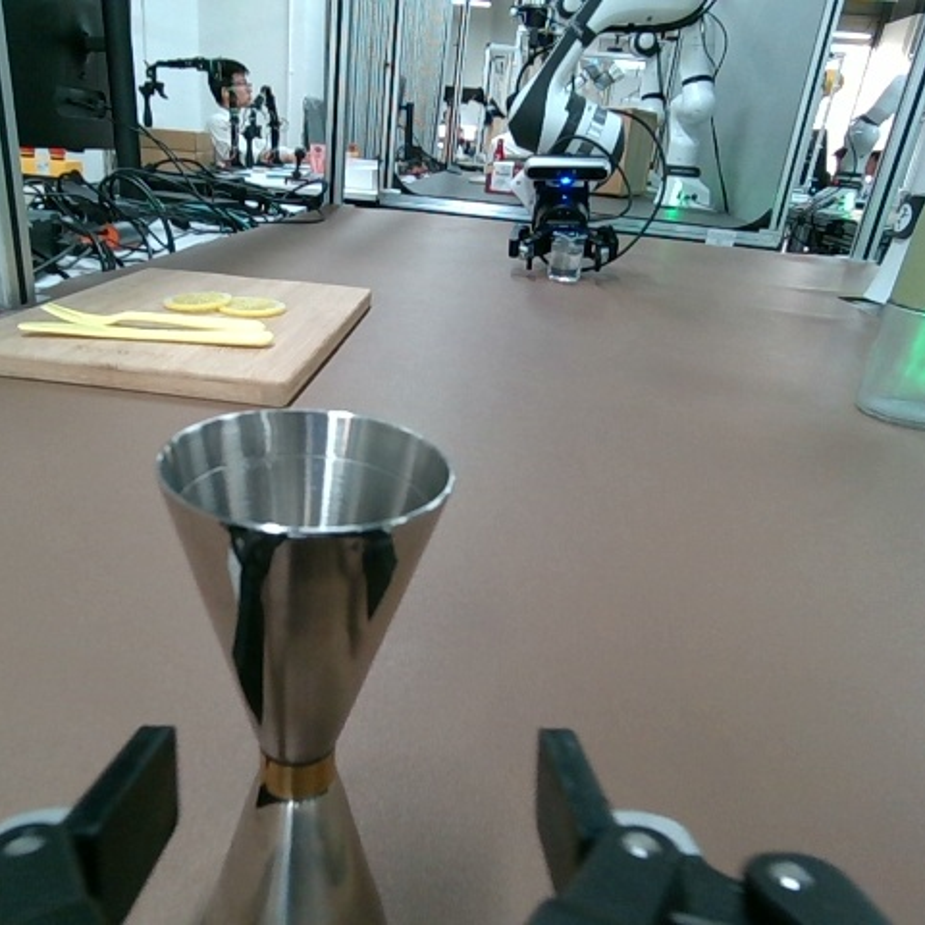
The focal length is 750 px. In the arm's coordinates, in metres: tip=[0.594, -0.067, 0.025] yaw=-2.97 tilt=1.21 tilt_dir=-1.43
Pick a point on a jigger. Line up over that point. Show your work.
Jigger: pixel (303, 511)
Going straight down, the gripper lands at: (358, 752)
Error right in the picture ≈ -0.013 m
Error up in the picture ≈ 0.002 m
Picture right, in the arm's axes = (cos(yaw), sin(yaw)) = (cos(-2.97), sin(-2.97)) = (-0.985, -0.171)
Picture up, in the arm's axes = (-sin(yaw), cos(yaw)) = (0.171, -0.985)
Move = error right · picture right + error up · picture up = -0.013 · (-0.985, -0.171) + 0.002 · (0.171, -0.985) = (0.013, 0.000) m
New position = tip + move = (0.594, -0.067) + (0.013, 0.000) = (0.607, -0.067) m
Length of the move = √(0.013² + 0.000²) = 0.013 m
Lined up before moving (within 0.02 m)? 0.013 < 0.02, so yes
